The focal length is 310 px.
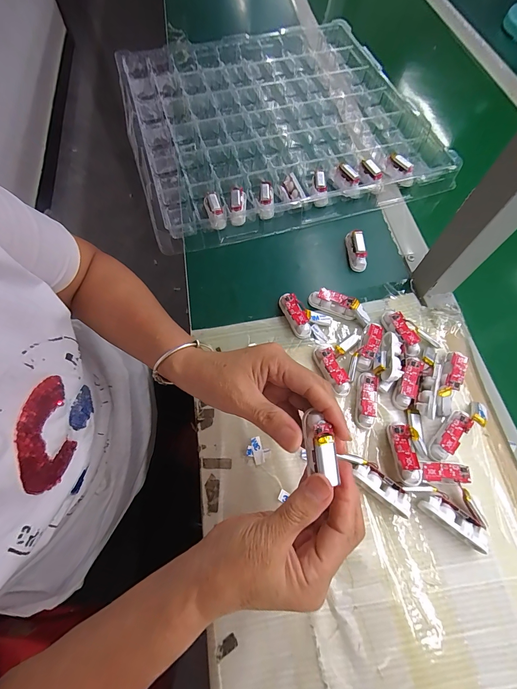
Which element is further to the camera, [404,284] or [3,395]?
[404,284]

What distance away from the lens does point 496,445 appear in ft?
1.066

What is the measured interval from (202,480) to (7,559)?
15.3cm

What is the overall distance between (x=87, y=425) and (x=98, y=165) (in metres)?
1.838

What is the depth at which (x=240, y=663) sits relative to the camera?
25.1 cm

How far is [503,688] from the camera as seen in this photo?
247 millimetres

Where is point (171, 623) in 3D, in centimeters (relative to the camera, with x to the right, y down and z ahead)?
(-5.9, 18.8, 20.6)

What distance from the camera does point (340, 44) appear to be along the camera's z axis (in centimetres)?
62.2

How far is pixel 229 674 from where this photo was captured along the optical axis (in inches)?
9.80

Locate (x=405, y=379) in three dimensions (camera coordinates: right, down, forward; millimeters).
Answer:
(161, 38, 335)

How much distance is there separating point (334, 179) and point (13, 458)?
522mm

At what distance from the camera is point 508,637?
260 mm

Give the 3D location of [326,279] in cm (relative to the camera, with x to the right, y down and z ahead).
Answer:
(9.3, -9.0, 42.2)

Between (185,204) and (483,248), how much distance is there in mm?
388

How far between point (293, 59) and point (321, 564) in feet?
2.586

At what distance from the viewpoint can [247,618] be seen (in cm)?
26.4

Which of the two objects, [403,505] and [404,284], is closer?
[403,505]

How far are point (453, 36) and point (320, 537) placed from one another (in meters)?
1.118

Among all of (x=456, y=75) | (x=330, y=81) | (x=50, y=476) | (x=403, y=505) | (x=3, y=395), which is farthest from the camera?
(x=456, y=75)

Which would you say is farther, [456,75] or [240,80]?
[456,75]

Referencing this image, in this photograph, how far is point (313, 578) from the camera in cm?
19.8

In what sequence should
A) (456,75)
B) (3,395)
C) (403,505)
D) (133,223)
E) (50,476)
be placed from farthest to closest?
(133,223), (456,75), (403,505), (50,476), (3,395)

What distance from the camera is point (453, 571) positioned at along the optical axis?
11.04 inches
